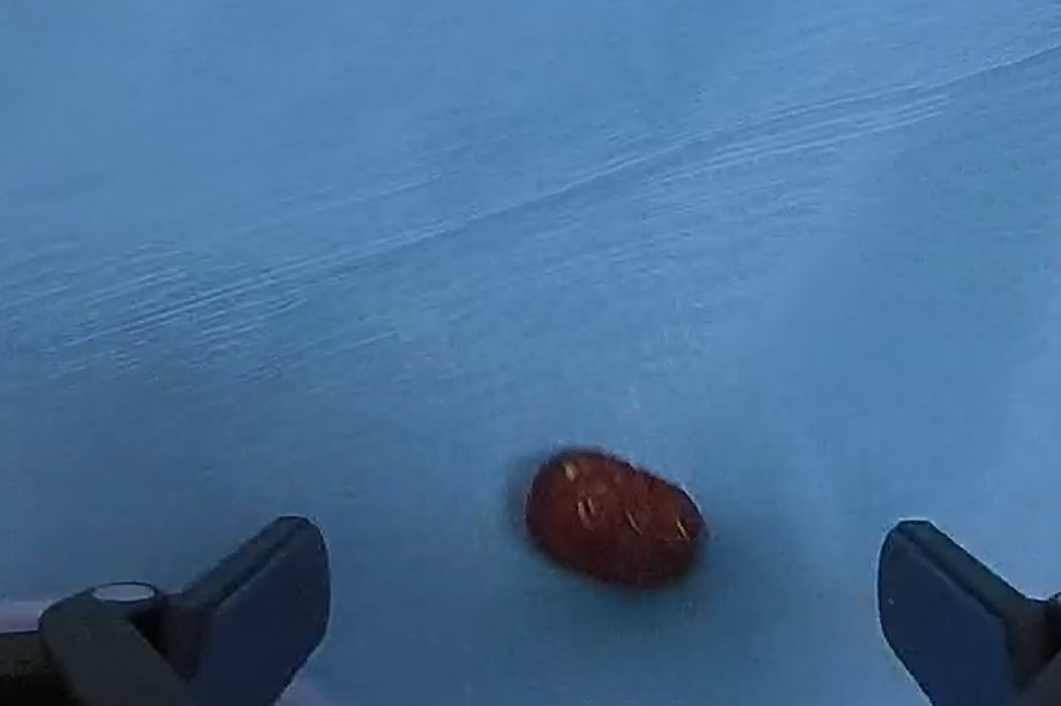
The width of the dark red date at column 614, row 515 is 22 millimeters.
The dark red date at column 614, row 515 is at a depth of 192 millimeters.
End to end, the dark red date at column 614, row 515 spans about 33 millimeters.
